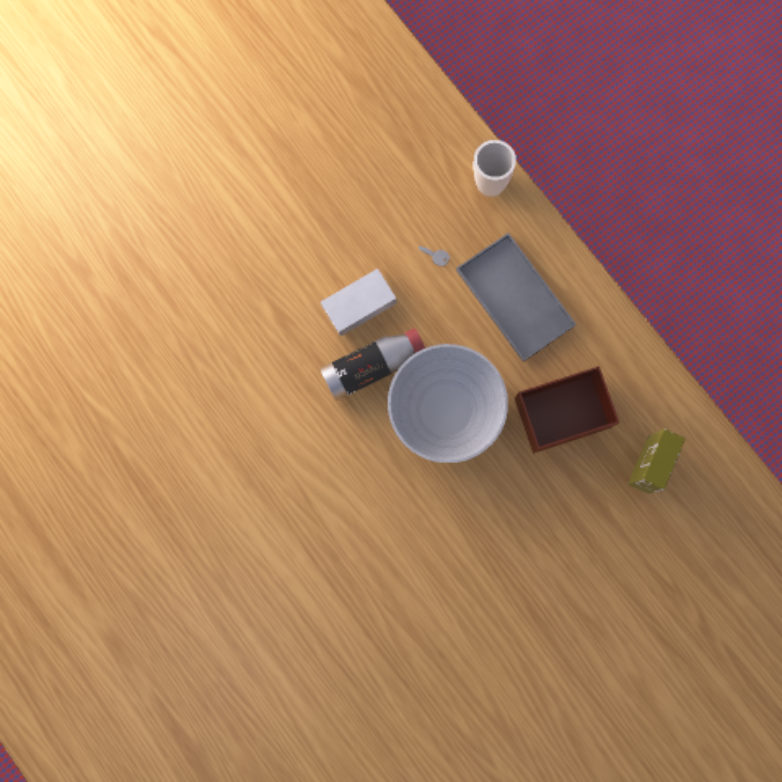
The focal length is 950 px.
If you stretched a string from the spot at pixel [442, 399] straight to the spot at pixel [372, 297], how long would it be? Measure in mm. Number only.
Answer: 146
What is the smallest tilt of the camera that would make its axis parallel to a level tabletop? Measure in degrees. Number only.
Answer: 80
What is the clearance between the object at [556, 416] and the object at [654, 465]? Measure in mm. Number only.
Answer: 43
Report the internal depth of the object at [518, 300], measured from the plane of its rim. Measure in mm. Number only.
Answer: 8
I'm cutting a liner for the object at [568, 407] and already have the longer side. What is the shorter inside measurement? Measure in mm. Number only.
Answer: 64
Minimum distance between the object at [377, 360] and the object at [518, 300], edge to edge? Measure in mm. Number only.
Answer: 85
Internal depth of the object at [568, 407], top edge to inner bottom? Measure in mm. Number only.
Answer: 49
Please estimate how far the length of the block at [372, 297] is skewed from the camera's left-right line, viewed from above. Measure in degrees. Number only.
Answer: 31
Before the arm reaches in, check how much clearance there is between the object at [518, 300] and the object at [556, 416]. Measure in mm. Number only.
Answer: 38
